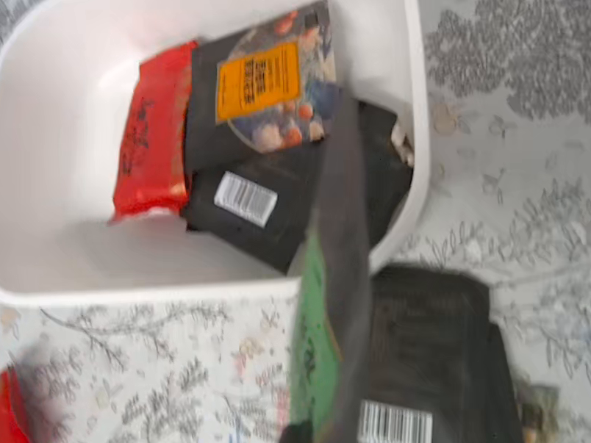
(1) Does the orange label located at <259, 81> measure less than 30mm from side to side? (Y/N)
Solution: N
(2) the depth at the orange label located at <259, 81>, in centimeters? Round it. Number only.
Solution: 27
